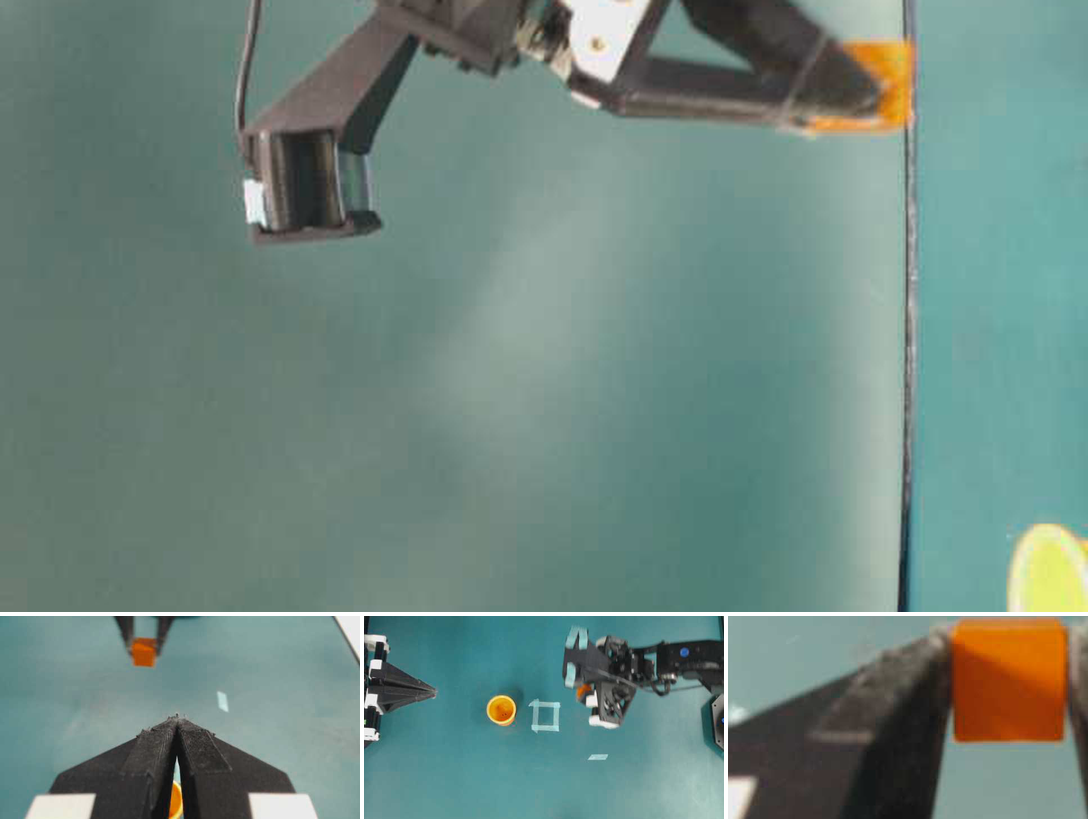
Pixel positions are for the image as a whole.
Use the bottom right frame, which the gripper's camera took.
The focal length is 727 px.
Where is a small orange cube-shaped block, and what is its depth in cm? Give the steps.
Position in the image: (1009, 679)
Edges: (1009, 619), (1011, 741)
Apparent span = √((1011 − 1009)² + (741 − 619)²) = 122 px
Real span ≈ 2.6 cm
Distance = focal length × real span / apparent span = 727 × 2.6 / 122 = 15.5 cm
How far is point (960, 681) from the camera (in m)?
0.15
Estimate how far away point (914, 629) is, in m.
0.29
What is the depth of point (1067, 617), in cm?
28.7
